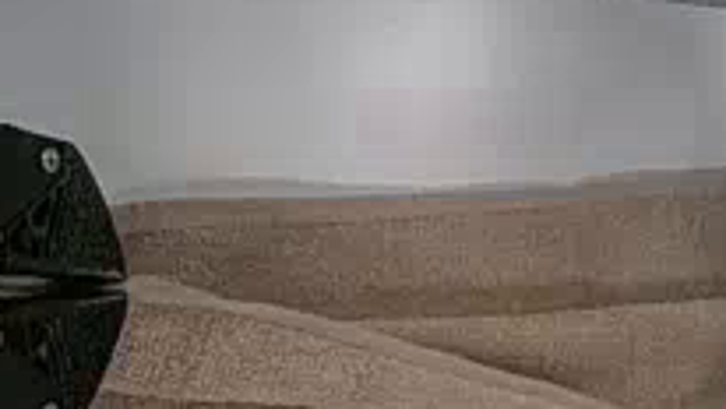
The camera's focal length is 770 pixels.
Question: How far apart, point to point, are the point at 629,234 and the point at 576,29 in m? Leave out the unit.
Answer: 0.098

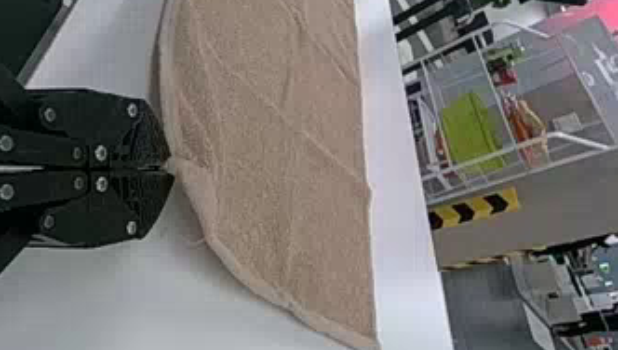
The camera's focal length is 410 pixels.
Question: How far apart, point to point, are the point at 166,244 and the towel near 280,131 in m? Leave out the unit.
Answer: 0.178

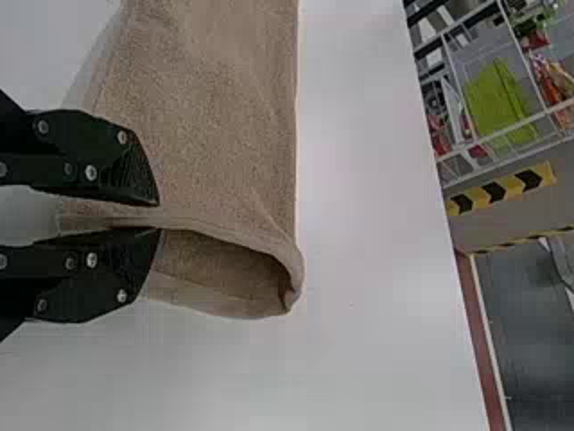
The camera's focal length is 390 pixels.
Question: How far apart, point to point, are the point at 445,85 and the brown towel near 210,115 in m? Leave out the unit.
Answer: 2.337

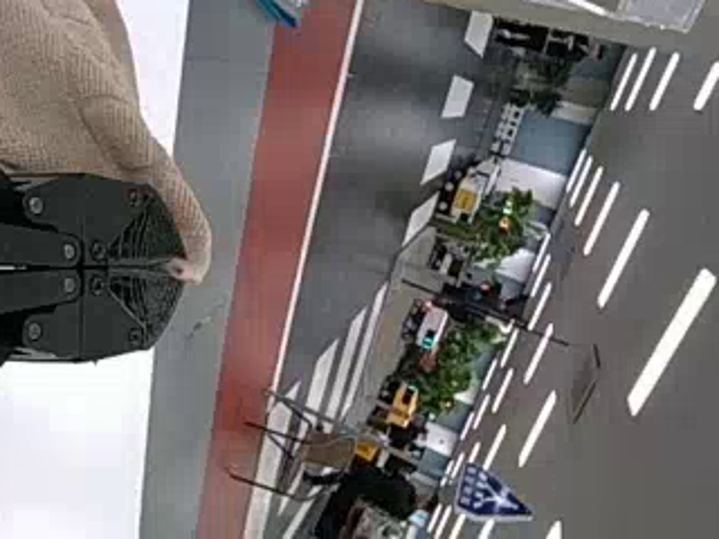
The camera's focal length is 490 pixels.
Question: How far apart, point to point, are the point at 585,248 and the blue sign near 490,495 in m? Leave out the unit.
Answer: 6.421

